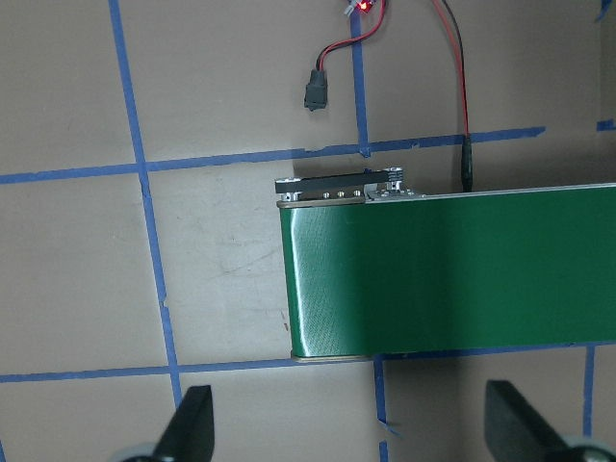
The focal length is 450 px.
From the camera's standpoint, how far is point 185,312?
51.4 centimetres

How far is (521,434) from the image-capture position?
119 mm

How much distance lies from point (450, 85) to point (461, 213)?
5.50 inches

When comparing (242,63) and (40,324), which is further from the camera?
(40,324)

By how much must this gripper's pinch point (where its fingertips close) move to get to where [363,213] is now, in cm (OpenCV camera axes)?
(3.6, -7.5, 24.7)

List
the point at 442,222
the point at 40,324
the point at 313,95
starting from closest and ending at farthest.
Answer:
1. the point at 442,222
2. the point at 313,95
3. the point at 40,324

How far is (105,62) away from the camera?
1.502 ft

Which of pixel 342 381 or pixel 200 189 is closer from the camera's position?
pixel 200 189

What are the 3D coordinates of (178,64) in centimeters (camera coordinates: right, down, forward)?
(-13.5, -17.2, 45.6)

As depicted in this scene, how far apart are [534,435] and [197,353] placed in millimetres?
463

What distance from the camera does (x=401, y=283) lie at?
0.42 m

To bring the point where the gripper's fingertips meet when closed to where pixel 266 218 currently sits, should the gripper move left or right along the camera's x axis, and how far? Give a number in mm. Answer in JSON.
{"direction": "left", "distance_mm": 61}

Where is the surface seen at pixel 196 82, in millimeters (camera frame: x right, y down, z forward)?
(-117, -155, 459)

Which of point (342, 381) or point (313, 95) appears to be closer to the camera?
point (313, 95)

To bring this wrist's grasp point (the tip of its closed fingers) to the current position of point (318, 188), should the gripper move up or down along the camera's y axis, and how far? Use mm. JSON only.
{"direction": "up", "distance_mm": 99}

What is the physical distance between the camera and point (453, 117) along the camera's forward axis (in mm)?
458

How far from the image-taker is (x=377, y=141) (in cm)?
46.6

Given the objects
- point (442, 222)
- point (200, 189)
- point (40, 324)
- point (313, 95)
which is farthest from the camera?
point (40, 324)

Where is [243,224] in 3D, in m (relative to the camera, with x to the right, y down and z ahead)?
(-0.074, -0.009, 0.490)

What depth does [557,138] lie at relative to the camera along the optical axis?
18.05 inches

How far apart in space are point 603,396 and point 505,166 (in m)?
0.30

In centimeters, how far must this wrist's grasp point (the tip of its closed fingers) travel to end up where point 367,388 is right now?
39.0

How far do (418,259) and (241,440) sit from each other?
32.3 centimetres

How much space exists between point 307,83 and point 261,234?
0.17m

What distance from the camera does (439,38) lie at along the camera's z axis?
1.451 ft

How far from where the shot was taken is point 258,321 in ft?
1.69

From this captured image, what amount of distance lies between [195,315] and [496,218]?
0.34 meters
